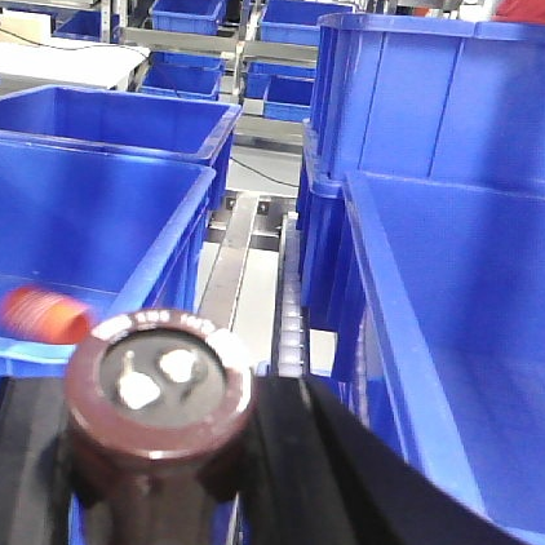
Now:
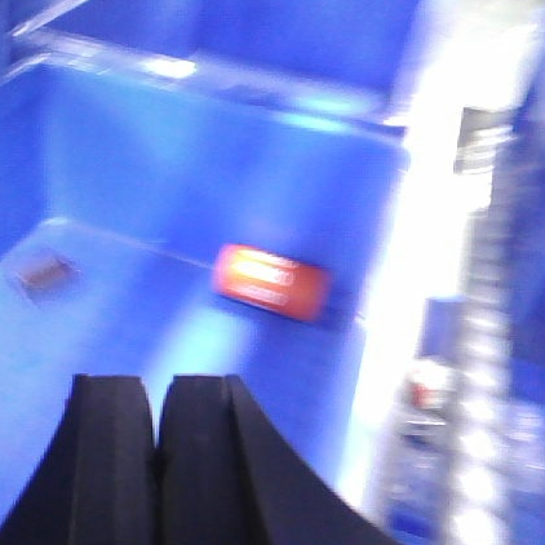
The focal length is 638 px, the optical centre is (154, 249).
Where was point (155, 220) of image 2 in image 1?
[31, 255]
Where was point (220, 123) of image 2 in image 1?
[73, 167]
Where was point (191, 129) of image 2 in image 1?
[53, 175]
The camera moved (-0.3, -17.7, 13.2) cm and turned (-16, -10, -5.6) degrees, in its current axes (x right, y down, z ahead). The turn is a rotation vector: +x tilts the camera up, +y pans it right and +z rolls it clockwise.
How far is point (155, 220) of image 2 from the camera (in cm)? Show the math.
Same point in image 1: (31, 255)
Lens distortion: small
With the camera's turn undone = (31, 255) rotated by (16, 10, 5.6) degrees = (151, 67)
Parallax in y = 67 - 220 = -153 px
Pixels from centre = 67 - 249 = -182 px
Depth = (focal length × move down - pixels from centre × move ahead) / parallax = (638 × (-17.7) - (-182) × 13.2) / (-153) = (-11292.6 - (-2402.4)) / (-153) = -8890.2 / (-153) = 58.1 cm
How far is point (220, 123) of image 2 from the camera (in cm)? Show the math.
Same point in image 1: (73, 167)
Lens distortion: small
With the camera's turn undone = (73, 167) rotated by (16, 10, 5.6) degrees = (202, -28)
Parallax in y = -28 - 123 = -151 px
Pixels from centre = -28 - 249 = -277 px
Depth = (focal length × move down - pixels from centre × move ahead) / parallax = (638 × (-17.7) - (-277) × 13.2) / (-151) = (-11292.6 - (-3656.4)) / (-151) = -7636.2 / (-151) = 50.6 cm
